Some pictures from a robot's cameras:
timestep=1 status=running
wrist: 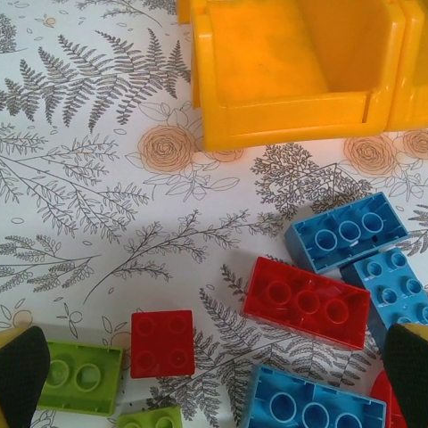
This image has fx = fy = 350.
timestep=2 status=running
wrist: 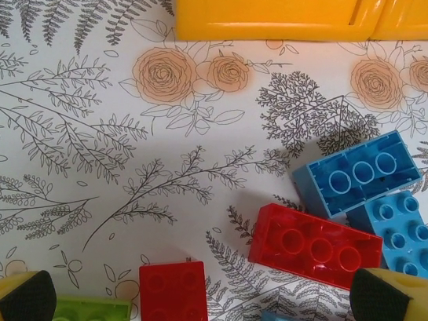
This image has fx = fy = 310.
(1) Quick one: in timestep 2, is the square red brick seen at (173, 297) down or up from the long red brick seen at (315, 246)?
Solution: Down
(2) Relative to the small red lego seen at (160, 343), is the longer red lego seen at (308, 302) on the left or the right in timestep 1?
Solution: Right
